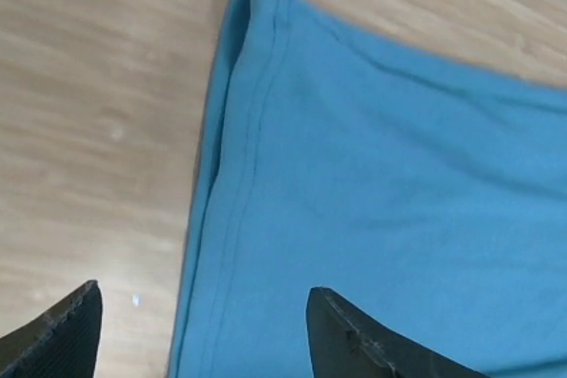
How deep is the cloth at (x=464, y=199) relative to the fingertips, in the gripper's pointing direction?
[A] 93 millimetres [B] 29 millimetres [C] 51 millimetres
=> A
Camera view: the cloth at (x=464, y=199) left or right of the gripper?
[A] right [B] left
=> A
